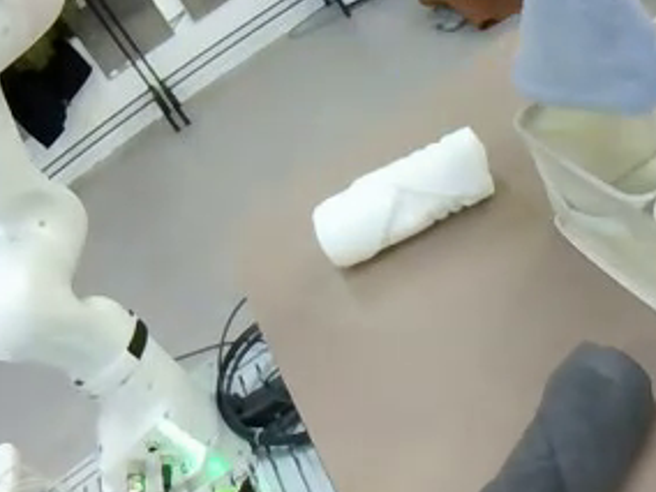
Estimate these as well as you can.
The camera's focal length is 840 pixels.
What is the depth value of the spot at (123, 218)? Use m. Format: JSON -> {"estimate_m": 3.717}
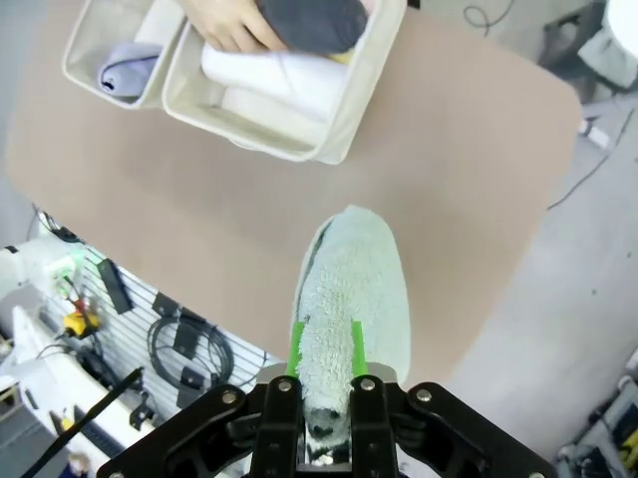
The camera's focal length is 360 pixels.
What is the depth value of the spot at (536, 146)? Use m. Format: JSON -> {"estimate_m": 0.431}
